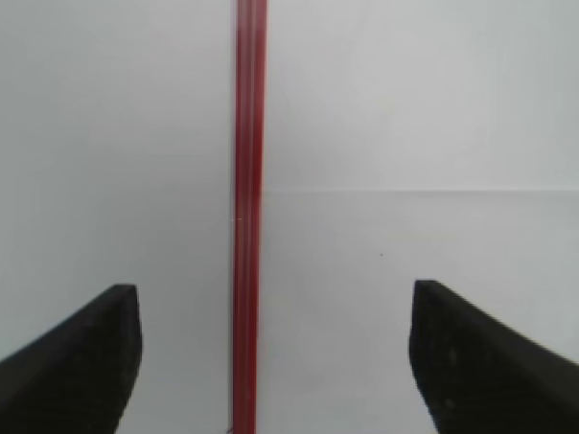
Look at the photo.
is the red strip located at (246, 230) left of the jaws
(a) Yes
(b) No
(a) Yes

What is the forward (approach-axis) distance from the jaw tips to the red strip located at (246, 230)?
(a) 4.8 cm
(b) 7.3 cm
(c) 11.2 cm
(b) 7.3 cm

